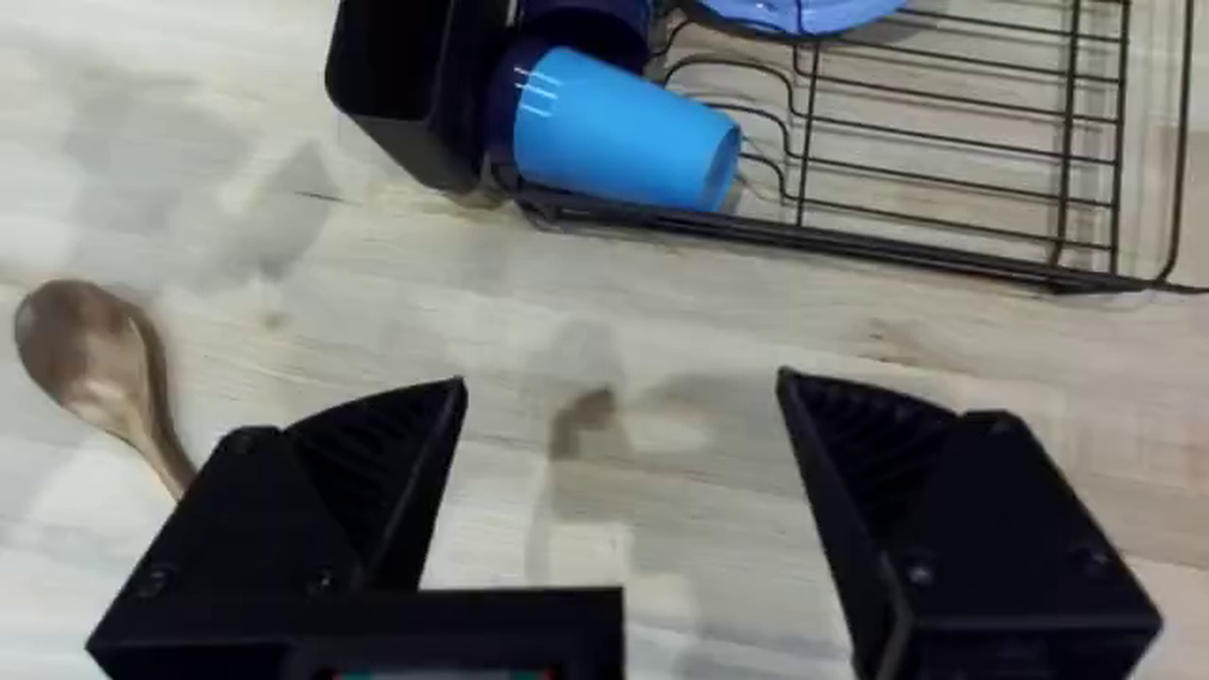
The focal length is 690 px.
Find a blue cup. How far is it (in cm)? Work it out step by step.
Pixel: (607, 138)
Edges: (490, 98), (735, 168)
Size in pixels = √((735 - 490)² + (168 - 98)²) = 255 px
True size ≈ 13.2 cm
Distance from the camera = focal length × true size / size in pixels = 690 × 13.2 / 255 = 35.7 cm
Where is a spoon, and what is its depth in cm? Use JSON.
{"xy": [85, 337], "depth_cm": 42.3}
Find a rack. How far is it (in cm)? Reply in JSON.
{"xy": [964, 150], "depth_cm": 44.4}
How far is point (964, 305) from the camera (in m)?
0.432
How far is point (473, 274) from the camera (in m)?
0.438
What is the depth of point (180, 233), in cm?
44.5
